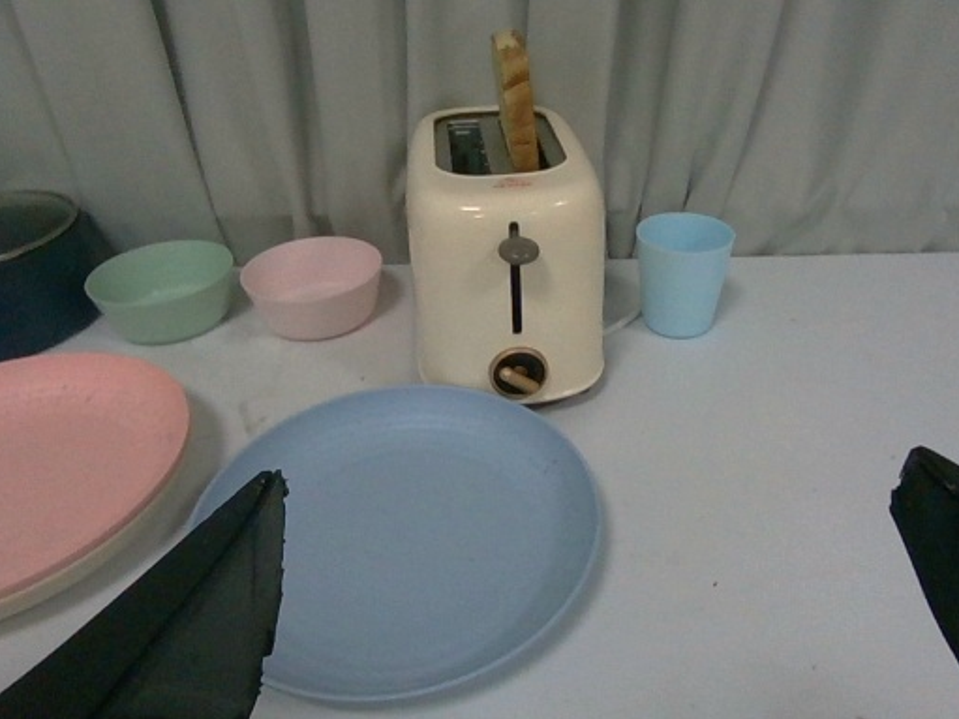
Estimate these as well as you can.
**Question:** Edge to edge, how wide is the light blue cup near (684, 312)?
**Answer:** 6.5 cm

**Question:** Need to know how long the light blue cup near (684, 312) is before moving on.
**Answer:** 10.3 cm

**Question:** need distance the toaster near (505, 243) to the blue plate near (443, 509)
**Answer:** 16.3 cm

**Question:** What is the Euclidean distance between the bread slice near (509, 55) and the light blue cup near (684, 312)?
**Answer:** 24.1 cm

